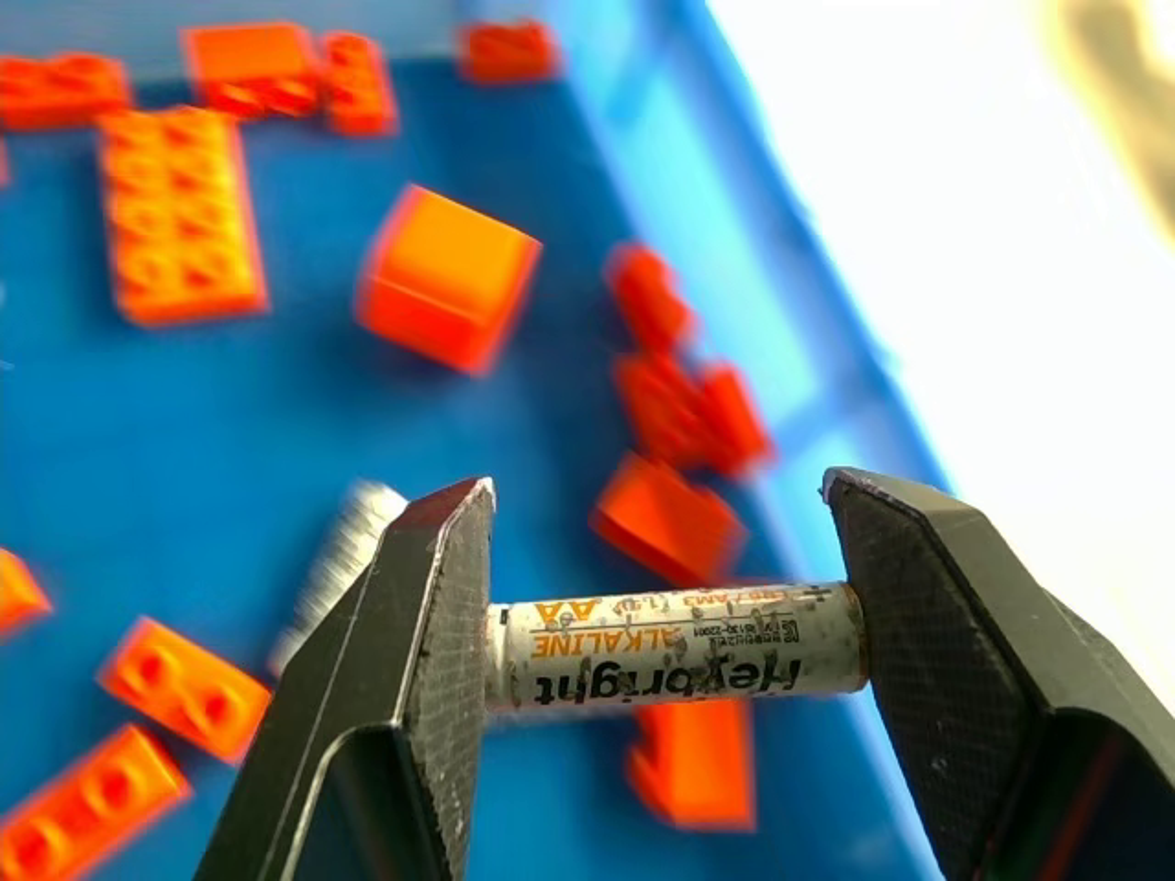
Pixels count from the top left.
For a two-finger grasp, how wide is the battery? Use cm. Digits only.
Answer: 1.4
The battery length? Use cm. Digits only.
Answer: 4.8
